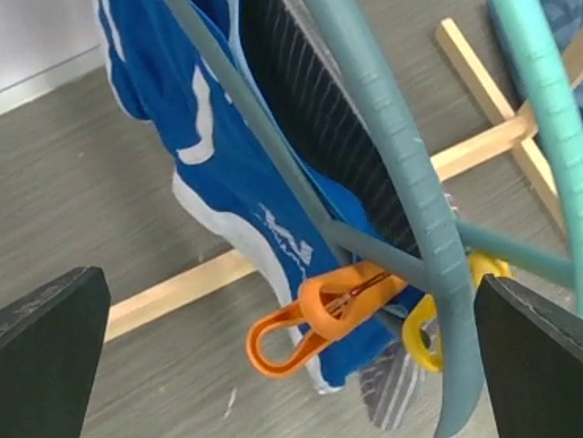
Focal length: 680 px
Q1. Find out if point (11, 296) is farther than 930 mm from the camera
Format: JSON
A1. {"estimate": false}

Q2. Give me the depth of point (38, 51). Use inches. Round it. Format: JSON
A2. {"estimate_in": 24}

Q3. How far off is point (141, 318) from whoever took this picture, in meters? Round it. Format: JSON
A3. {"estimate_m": 0.56}

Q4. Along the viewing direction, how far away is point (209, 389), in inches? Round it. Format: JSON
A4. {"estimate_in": 22}

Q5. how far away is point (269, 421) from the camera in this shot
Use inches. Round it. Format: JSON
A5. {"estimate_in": 22}

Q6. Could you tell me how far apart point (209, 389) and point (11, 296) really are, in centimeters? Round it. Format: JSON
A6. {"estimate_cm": 18}

